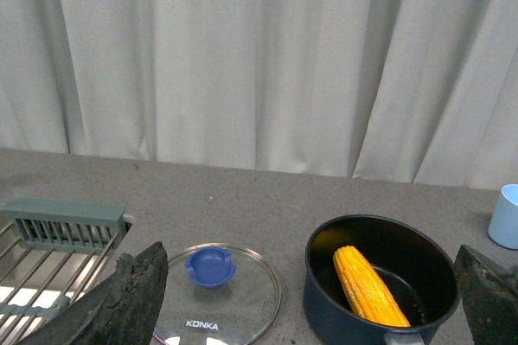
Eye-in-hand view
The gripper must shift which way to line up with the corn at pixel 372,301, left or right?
right
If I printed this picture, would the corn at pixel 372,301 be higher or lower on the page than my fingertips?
lower
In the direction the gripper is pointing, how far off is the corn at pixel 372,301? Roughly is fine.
0.18m
